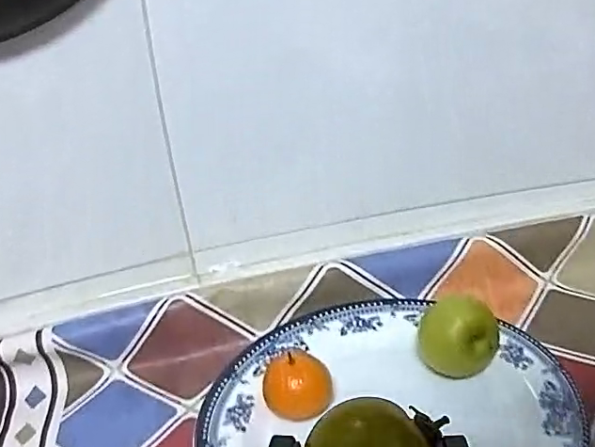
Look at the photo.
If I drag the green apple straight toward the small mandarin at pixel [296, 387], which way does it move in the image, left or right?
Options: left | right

left

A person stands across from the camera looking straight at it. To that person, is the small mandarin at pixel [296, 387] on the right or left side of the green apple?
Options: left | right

right

